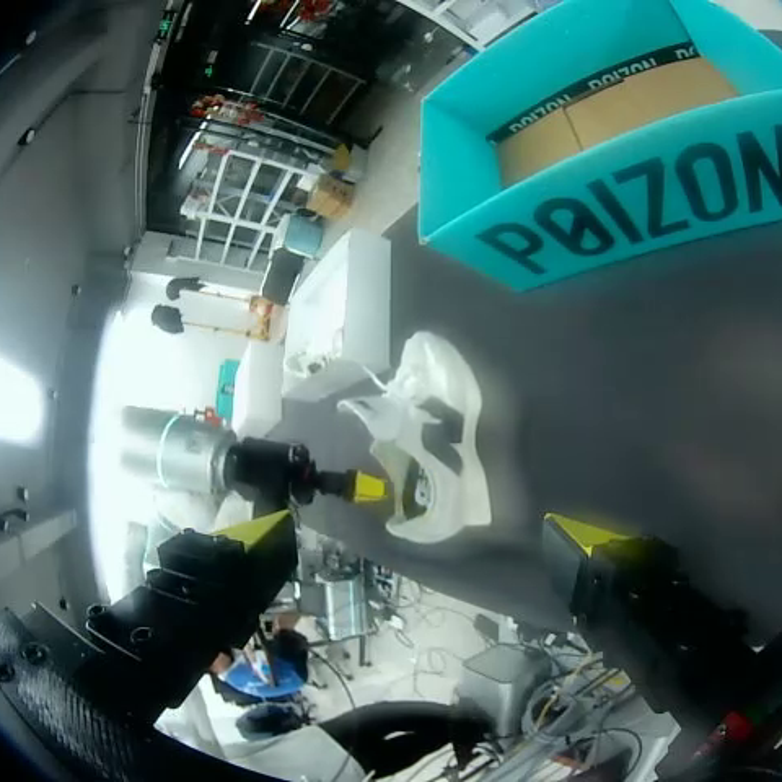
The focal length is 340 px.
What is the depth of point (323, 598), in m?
1.797
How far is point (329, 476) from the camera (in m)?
0.388
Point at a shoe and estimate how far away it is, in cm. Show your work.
Location: (421, 424)
Edges: (397, 371), (461, 528)
Apparent span = sqrt((461 - 397)**2 + (528 - 371)**2) = 170 px
Actual span ~ 22.1 cm
Depth = focal length * actual span / apparent span = 340 * 22.1 / 170 = 44.2 cm
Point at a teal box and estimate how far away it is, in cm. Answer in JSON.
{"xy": [631, 210], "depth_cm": 22.1}
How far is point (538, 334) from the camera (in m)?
0.386
